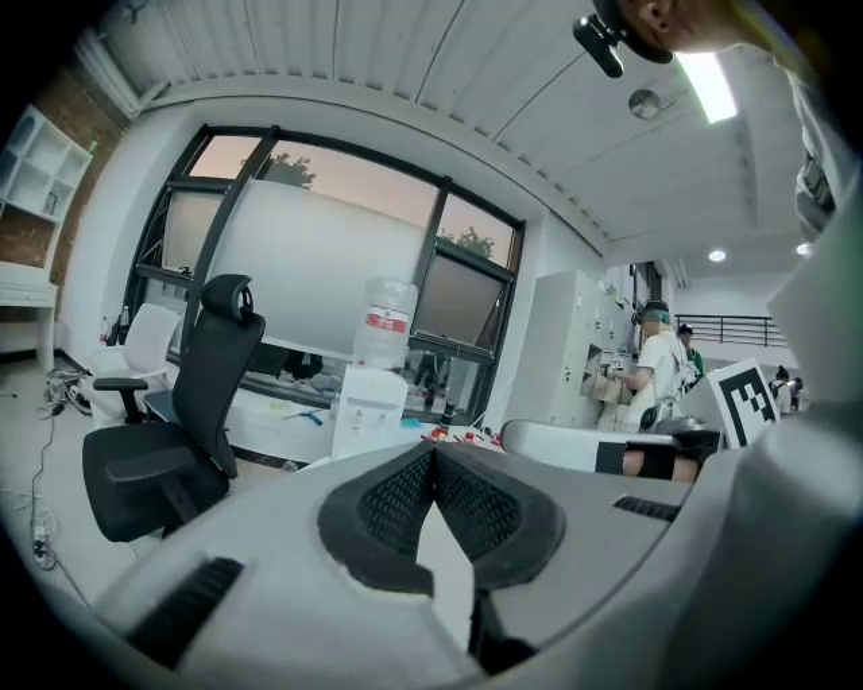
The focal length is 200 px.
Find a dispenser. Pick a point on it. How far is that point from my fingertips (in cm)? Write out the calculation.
Where the fingertips would meet: at (446, 435), depth ≈ 11.0 cm
Dispenser: at (367, 411), depth ≈ 90.6 cm
Forward = object depth - fingertip depth = 90.6 - 11.0 = 79.6 cm
Right of the fingertips ≈ -31.3 cm
Down from the fingertips ≈ 27.6 cm
Distance = sqrt(forward^2 + right^2 + down^2) = sqrt(79.6^2 + (-31.3)^2 + 27.6^2) = 89.9 cm
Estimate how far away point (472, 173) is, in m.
1.50
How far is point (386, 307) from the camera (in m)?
0.92
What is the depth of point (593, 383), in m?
1.44
